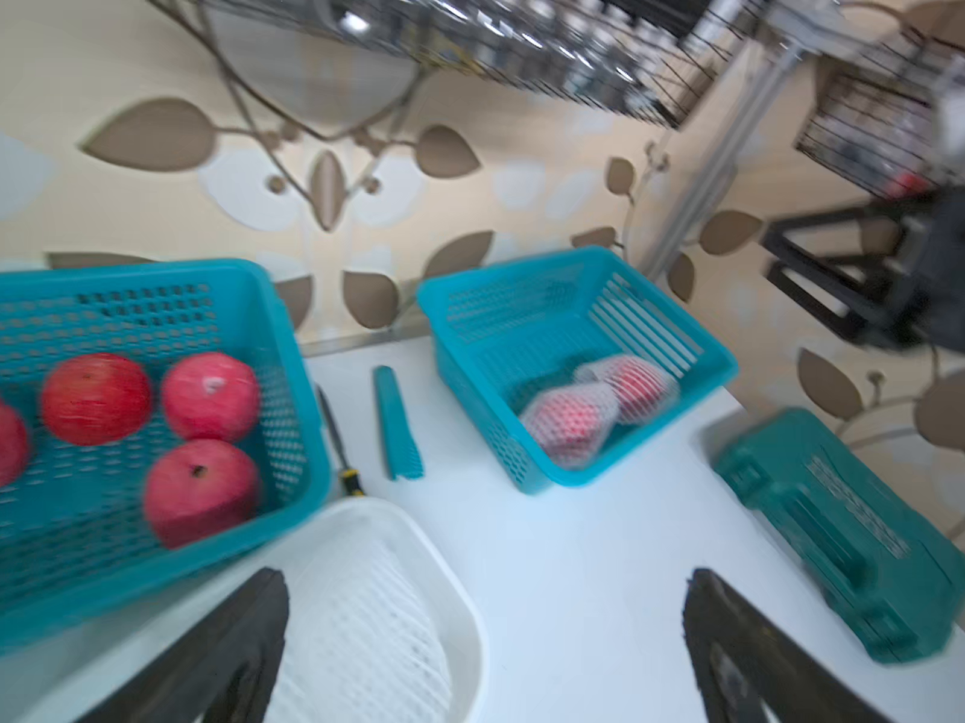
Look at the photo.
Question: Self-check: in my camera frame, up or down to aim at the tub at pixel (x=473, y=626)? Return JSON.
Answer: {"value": "down"}

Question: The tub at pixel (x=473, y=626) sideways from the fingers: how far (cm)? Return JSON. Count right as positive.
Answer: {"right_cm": -0.8}

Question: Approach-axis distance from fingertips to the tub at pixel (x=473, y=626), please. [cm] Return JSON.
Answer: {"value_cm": 10.8}

